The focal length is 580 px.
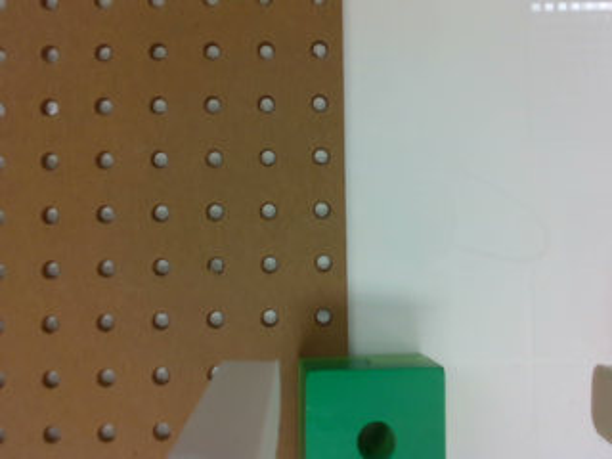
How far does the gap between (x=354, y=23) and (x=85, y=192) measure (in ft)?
0.49

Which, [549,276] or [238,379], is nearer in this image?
[238,379]

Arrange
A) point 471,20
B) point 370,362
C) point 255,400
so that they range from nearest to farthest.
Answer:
point 255,400 → point 370,362 → point 471,20

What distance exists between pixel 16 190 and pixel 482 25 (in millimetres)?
233

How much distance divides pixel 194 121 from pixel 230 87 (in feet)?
0.08

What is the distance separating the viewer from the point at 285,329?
0.28 m

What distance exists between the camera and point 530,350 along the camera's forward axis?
0.915ft

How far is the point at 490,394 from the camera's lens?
0.28 m

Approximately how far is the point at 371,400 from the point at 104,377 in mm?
125

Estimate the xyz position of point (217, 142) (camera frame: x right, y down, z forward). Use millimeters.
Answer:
(-43, -41, 277)

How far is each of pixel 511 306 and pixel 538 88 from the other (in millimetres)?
104

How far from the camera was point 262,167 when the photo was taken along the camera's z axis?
27.7 cm

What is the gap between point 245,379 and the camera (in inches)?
5.20

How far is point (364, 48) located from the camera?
0.28 metres

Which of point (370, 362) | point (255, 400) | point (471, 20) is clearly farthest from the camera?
point (471, 20)

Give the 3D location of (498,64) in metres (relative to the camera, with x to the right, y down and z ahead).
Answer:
(0.091, -0.078, 0.281)

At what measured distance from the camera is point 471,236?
0.28 m

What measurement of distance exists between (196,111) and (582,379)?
0.22 meters

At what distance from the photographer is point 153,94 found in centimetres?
27.7

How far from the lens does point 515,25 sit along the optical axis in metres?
0.28

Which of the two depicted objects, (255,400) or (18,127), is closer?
(255,400)

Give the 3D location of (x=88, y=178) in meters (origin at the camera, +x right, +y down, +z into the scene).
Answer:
(-0.102, -0.023, 0.276)
